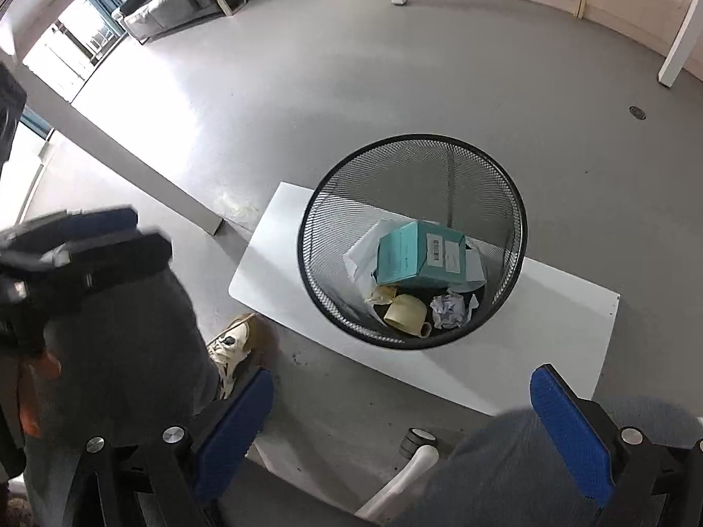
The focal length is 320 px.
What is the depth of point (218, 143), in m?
0.835
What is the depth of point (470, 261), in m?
0.526
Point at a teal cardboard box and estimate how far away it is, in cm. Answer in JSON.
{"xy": [420, 254], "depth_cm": 46.4}
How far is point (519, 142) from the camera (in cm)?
66.5
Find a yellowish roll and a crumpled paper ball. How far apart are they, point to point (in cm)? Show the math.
Yellowish roll: at (405, 311), depth ≈ 54.2 cm
Crumpled paper ball: at (449, 311), depth ≈ 53.9 cm
Difference across the image ≈ 7.5 cm
Depth difference = 54.2 − 53.9 = 0.3 cm
Distance = √(difference across the image² + depth difference²) = √(7.5² + 0.3²) = 7.5 cm
